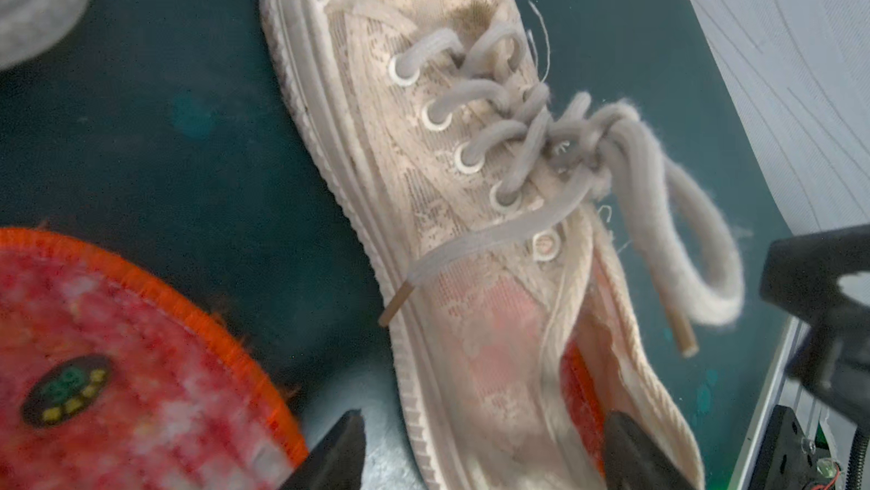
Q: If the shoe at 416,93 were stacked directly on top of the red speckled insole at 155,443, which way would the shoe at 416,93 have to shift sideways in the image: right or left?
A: Left.
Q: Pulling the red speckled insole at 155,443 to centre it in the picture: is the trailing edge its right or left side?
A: Left.
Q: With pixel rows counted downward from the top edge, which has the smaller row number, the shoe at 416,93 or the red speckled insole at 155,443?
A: The shoe.
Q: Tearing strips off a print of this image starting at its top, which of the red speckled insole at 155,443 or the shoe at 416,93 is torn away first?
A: The shoe.
